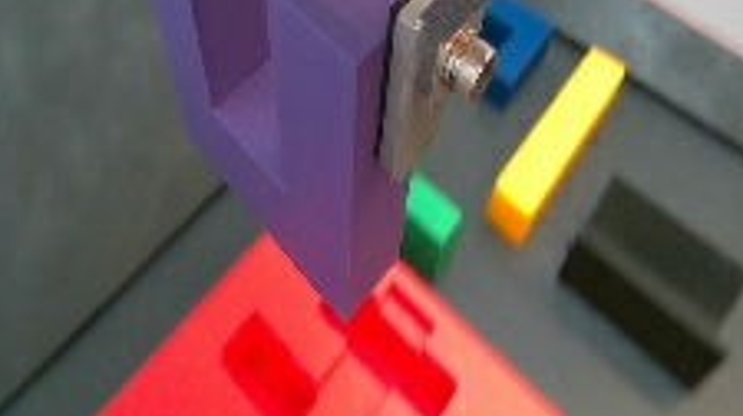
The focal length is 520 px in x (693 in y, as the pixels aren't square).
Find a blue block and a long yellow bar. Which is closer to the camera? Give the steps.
Blue block: pixel (520, 34), depth ≈ 56.7 cm
Long yellow bar: pixel (523, 189), depth ≈ 45.4 cm
Depths: 45.4 < 56.7
Answer: long yellow bar
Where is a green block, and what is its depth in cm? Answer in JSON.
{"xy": [430, 229], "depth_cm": 42.5}
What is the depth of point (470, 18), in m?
0.114
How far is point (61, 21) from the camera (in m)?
0.414
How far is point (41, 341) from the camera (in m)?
0.411
